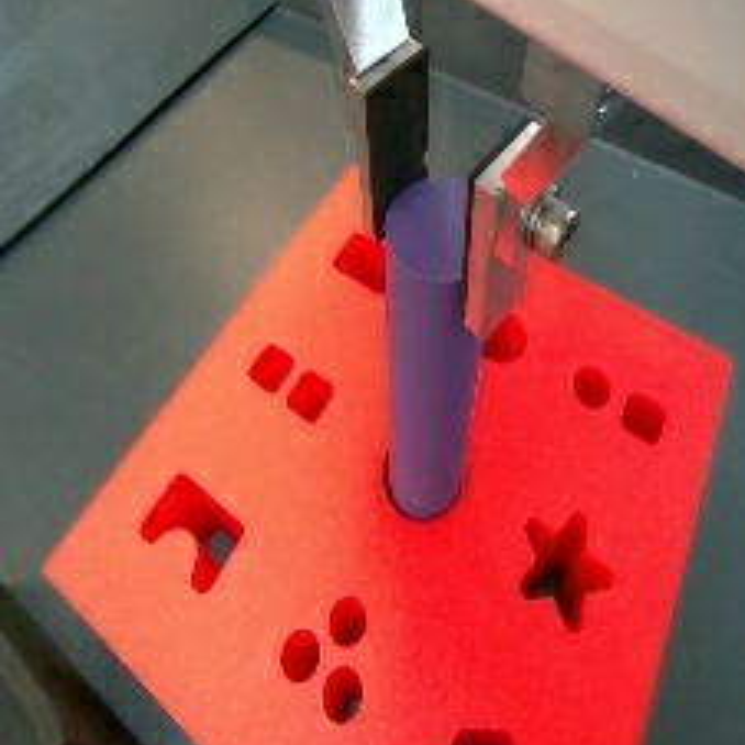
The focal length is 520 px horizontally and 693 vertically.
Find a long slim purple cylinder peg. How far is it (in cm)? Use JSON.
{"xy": [436, 360], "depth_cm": 15.6}
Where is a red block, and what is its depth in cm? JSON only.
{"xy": [252, 562], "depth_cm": 21.1}
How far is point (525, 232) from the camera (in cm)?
11.7
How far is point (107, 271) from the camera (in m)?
0.354
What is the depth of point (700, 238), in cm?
35.0
